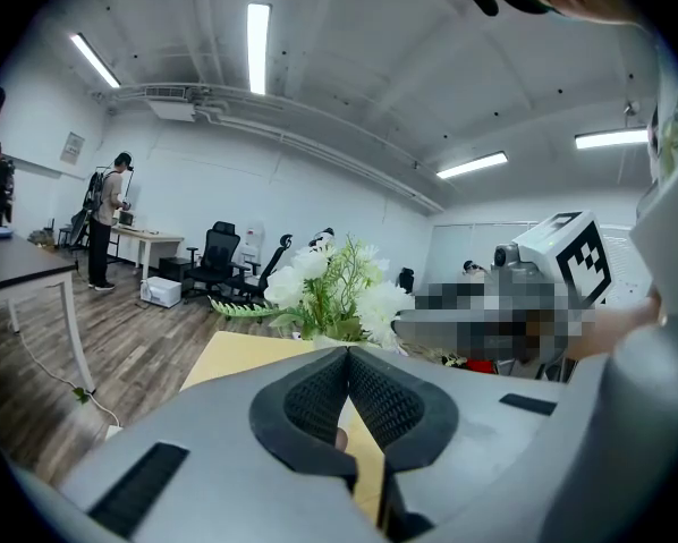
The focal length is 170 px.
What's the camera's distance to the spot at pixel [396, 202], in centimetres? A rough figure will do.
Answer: 405 centimetres
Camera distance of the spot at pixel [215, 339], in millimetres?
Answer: 492 millimetres
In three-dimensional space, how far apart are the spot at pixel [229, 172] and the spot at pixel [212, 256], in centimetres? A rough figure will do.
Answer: 170 centimetres
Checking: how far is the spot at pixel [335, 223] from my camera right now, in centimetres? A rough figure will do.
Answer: 360 centimetres
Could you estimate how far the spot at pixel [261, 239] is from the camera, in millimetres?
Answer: 3028 millimetres
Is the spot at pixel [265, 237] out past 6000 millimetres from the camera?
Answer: nope
